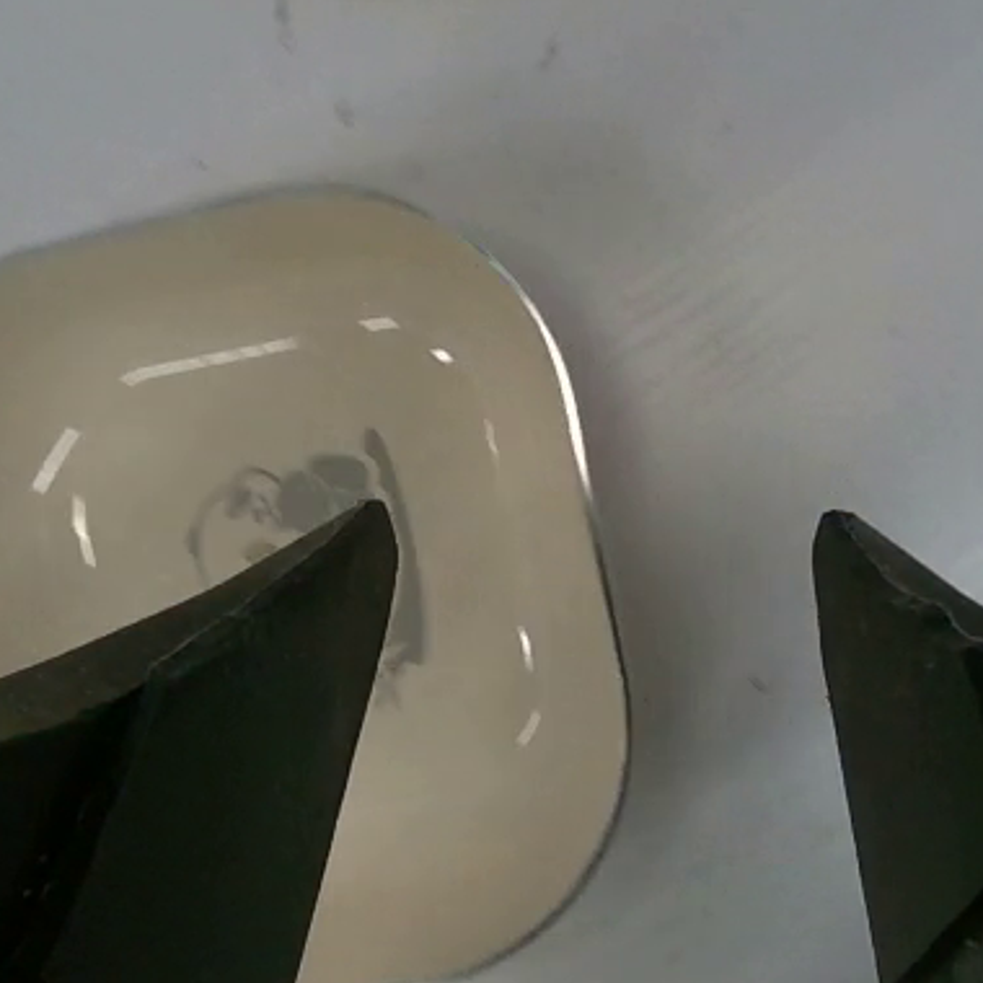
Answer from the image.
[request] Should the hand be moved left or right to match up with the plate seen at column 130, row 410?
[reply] Left.
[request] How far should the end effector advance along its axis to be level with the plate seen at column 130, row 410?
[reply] 6.2 cm.
